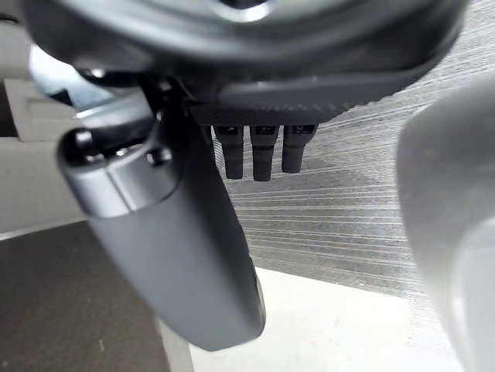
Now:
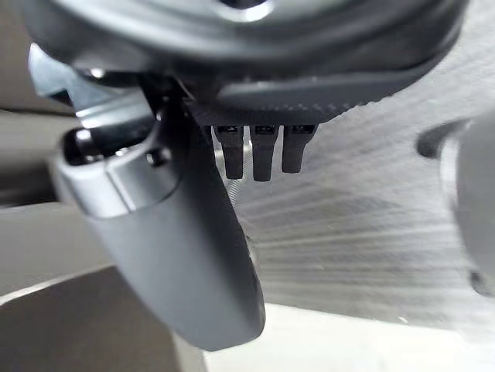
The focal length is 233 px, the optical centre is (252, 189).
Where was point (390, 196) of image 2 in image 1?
[372, 172]
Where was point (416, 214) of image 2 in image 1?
[392, 192]
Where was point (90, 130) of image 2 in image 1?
on the gripper
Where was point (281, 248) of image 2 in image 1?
[258, 212]
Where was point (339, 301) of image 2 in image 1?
[306, 264]
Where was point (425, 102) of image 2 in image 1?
[424, 81]
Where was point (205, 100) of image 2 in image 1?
on the gripper
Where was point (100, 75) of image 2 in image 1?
on the gripper
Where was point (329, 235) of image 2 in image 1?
[307, 204]
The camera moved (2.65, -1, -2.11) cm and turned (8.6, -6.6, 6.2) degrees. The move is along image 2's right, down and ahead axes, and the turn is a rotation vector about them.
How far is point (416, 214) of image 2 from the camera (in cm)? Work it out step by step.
Same point in image 1: (392, 192)
Lens distortion: small
With the camera's turn undone = (392, 192) rotated by (-8.6, 6.6, -6.2) degrees = (434, 211)
Disparity in x = 434 - 416 = 18 px
Pixels from centre = 434 - 252 = 182 px
Depth = (focal length * move right - pixels from centre * move ahead) / disparity = (233 * 2.65 - 182 * (-2.11)) / 18 = (617.45 - (-384.02)) / 18 = 1001.47 / 18 = 55.6 cm
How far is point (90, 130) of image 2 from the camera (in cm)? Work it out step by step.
Same point in image 1: it moves with the camera, so can't triangulate
Depth ~ 4.9 cm
